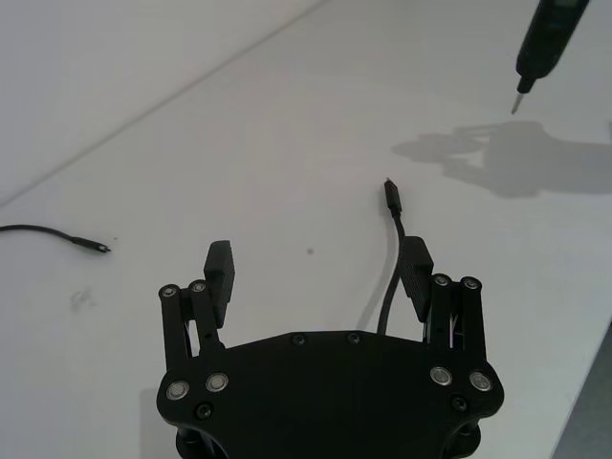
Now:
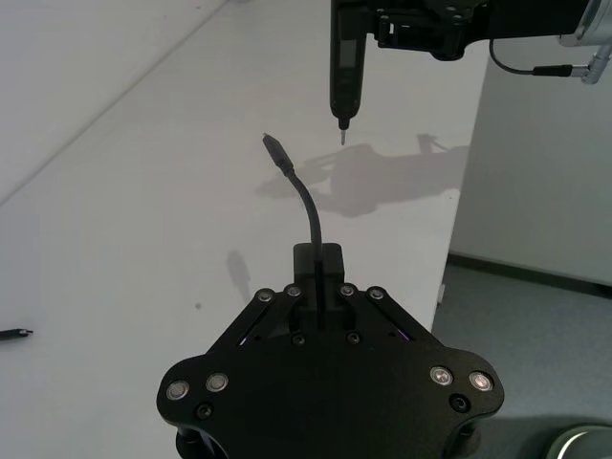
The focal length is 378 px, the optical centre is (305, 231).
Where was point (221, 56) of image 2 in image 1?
[377, 15]
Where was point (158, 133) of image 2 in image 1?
[300, 79]
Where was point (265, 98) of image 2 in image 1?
[419, 60]
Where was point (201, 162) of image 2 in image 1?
[339, 112]
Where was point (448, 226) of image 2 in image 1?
out of view
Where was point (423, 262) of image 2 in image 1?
[592, 267]
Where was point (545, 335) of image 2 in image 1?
out of view
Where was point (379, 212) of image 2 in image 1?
[540, 199]
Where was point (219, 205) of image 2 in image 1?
[351, 157]
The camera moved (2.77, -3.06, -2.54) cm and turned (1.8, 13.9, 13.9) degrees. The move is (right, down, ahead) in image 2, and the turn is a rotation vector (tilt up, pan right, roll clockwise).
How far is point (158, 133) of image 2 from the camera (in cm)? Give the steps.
Same point in image 1: (300, 79)
Lens distortion: small
Without the rotation = (300, 79) rotated by (-1.8, -13.9, -13.9) degrees = (171, 103)
Shift in y = 103 - 133 = -30 px
Pixels from centre = 103 - 231 = -128 px
Depth = (focal length * move down - pixels from centre * move ahead) / shift = (378 * (-3.06) - (-128) * (-2.54)) / (-30) = (-1156.68 - 325.12) / (-30) = -1481.8 / (-30) = 49.4 cm
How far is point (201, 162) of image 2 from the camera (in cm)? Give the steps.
Same point in image 1: (339, 112)
Lens distortion: small
Without the rotation = (339, 112) rotated by (-1.8, -13.9, -13.9) degrees = (219, 129)
Shift in y = 129 - 162 = -33 px
Pixels from centre = 129 - 231 = -102 px
Depth = (focal length * move down - pixels from centre * move ahead) / shift = (378 * (-3.06) - (-102) * (-2.54)) / (-33) = (-1156.68 - 259.08) / (-33) = -1415.76 / (-33) = 42.9 cm
